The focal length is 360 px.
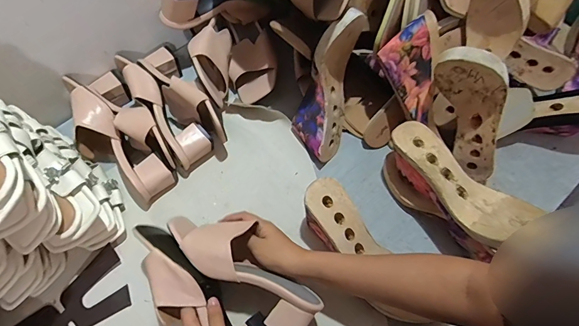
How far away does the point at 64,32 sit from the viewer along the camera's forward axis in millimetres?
542

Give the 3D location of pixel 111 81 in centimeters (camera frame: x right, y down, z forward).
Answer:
(-31.4, -14.3, 62.5)

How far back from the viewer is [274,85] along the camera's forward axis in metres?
0.647

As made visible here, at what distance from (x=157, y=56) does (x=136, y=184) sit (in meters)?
0.245

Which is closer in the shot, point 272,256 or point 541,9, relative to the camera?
point 272,256

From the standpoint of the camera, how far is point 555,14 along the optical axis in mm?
660

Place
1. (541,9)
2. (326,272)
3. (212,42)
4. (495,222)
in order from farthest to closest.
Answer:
1. (541,9)
2. (212,42)
3. (495,222)
4. (326,272)

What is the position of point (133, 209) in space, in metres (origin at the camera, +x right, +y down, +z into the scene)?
(-0.255, 0.076, 0.576)

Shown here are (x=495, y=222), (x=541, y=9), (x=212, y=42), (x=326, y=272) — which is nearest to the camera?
(x=326, y=272)

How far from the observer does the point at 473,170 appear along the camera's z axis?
1.992 feet

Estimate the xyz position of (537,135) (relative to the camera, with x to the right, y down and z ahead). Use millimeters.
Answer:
(428, -46, 649)

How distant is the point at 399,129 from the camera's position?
0.550m

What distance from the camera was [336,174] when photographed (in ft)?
2.019

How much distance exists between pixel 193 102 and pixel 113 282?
30.1 centimetres

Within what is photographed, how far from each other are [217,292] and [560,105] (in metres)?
0.614

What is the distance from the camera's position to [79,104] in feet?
1.804

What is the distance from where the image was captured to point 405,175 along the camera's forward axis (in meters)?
0.563

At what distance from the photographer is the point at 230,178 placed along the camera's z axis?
1.978ft

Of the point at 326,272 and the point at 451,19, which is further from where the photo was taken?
the point at 451,19

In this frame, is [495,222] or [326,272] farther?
[495,222]

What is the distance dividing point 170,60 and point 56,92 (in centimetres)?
19.7

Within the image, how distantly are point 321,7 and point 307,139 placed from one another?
201 millimetres

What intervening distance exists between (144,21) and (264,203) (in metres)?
0.384
